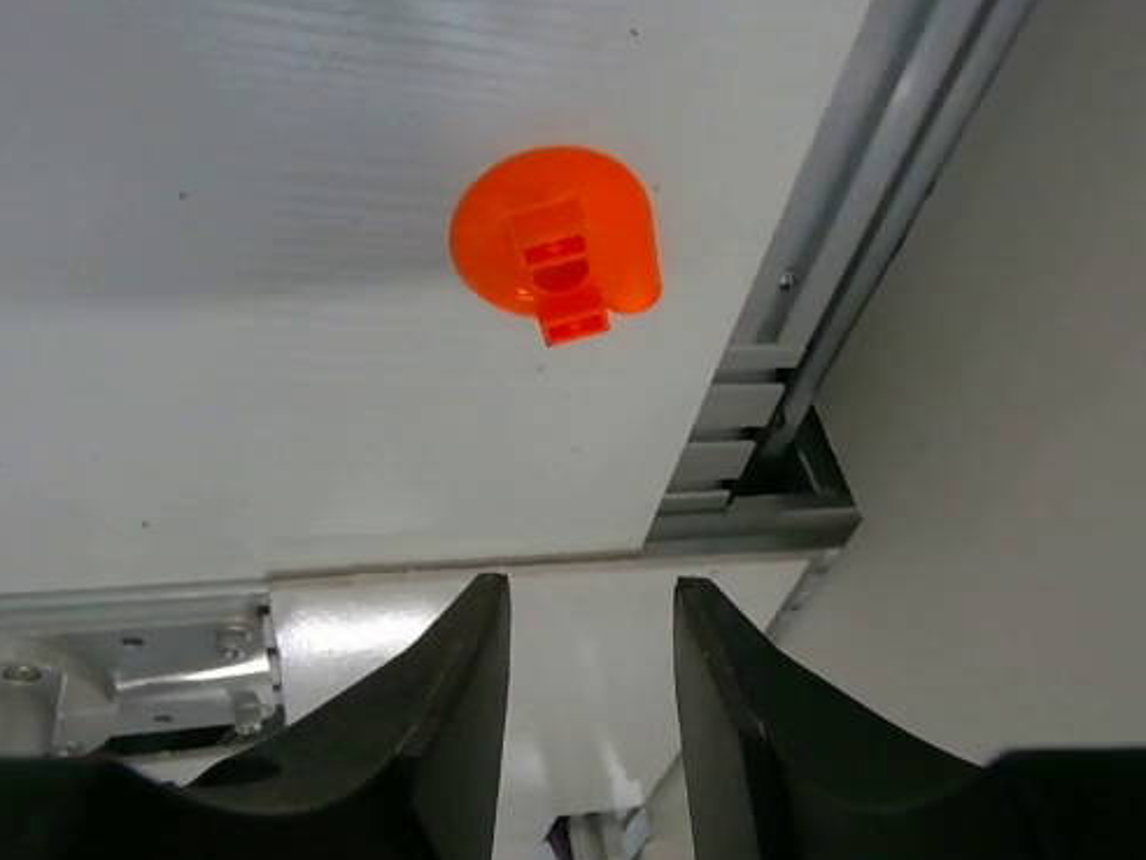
1. Ignore everything else; how wide is the small round orange dish at pixel <499, 231> (centimeters)? Number only.
4.6
2. Of the metal rail at pixel <869, 189> and the orange brick at pixel <562, 280>, which one is farther from the camera?
metal rail
3. Kindly provide the distance between the metal rail at pixel <869, 189> and the small round orange dish at pixel <499, 231>. [centimeters] Number only.
10.3
